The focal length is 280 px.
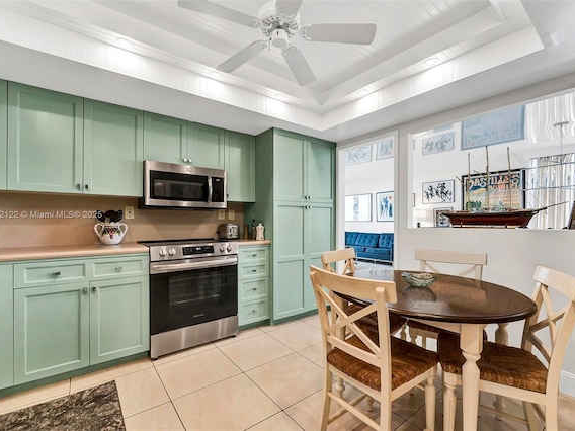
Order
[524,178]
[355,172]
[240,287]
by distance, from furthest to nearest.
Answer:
[355,172], [524,178], [240,287]

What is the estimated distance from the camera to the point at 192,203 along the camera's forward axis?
2934 millimetres

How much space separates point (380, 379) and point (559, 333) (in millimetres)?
772

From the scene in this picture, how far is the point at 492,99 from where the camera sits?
231 centimetres

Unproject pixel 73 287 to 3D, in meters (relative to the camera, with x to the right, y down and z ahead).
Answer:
(-1.59, 0.54, 2.16)

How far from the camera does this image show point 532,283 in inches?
81.6

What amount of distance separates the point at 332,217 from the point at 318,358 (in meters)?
1.80

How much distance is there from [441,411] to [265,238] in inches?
85.7

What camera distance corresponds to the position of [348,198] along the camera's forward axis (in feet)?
29.7

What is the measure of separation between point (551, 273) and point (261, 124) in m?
2.64

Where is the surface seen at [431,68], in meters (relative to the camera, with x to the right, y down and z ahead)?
(1.14, -1.16, 2.20)

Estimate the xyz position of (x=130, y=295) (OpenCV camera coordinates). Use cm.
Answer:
(-130, 67, 238)

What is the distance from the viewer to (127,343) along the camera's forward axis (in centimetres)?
237

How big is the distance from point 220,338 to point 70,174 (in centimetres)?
198

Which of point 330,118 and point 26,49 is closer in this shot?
point 26,49

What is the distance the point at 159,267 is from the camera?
2.48 meters

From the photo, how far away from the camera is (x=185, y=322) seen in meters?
2.62

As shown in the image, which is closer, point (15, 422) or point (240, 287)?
point (15, 422)

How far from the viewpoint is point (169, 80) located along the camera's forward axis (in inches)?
87.0

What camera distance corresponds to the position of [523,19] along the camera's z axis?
1.69 m

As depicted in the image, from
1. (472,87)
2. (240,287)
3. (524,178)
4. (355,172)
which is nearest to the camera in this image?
(472,87)

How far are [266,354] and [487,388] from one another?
1.74 m
